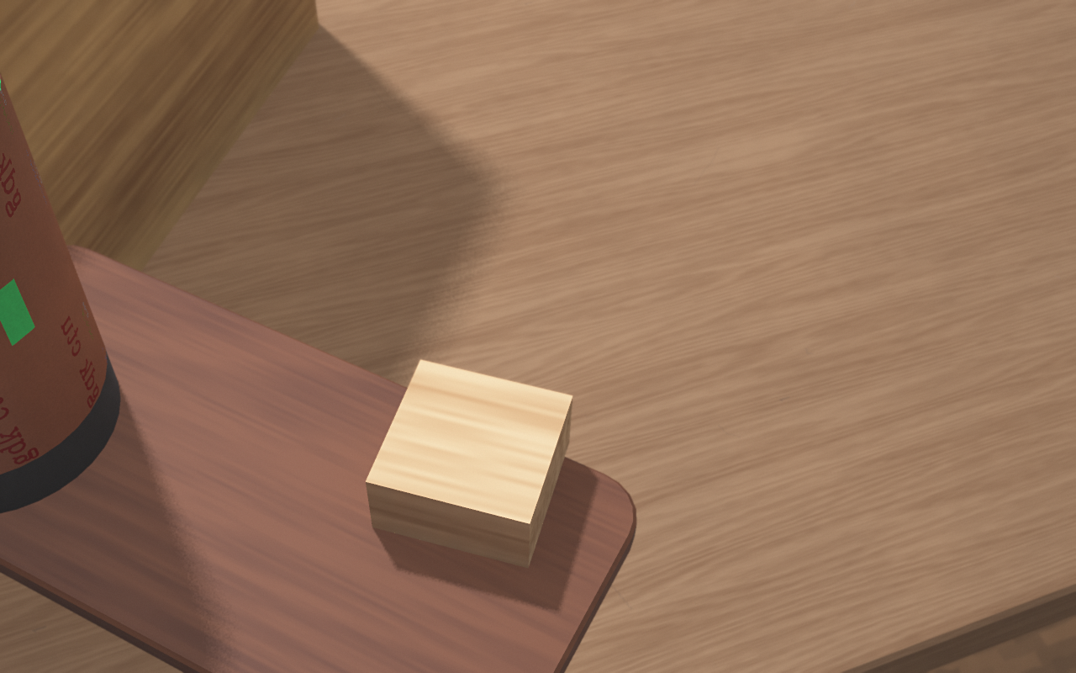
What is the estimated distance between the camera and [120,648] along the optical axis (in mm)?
428

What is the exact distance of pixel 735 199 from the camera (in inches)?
23.06

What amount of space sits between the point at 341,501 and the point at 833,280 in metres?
0.317

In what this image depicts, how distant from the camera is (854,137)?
618 millimetres

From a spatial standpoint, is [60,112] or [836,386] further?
[836,386]

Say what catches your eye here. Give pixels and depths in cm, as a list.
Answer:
- block (471,463): 28.6 cm

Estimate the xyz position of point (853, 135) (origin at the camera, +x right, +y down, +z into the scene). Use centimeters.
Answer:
(16.1, -10.2, 61.9)

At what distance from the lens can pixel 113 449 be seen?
1.019 feet

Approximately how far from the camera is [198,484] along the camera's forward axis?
0.304 meters

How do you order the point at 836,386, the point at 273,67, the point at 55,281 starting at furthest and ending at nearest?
the point at 273,67 → the point at 836,386 → the point at 55,281

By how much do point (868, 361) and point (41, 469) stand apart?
1.141ft

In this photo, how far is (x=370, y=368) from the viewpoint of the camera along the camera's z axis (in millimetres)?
513

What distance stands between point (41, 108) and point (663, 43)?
0.342 meters

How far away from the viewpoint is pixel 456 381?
30.2 centimetres

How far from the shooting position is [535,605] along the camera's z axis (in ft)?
0.935

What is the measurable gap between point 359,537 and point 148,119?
29.3 cm

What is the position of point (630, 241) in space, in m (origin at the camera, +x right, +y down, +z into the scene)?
(0.043, -0.044, 0.565)
